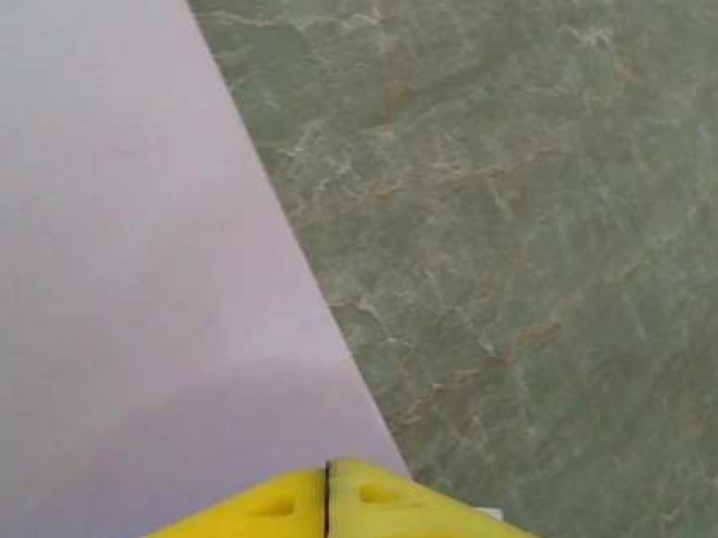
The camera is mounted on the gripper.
What's the depth to pixel (374, 69)?
[A] 60.8 cm [B] 34.5 cm [C] 19.6 cm
=> [C]
Give the depth of pixel (645, 170) relative to the camera.
[A] 18.7 cm [B] 44.4 cm [C] 28.8 cm
=> [C]
Tell me how far into the scene pixel (595, 345) sits, measured from the camera.
[A] 17.3 cm [B] 24.4 cm
=> [B]
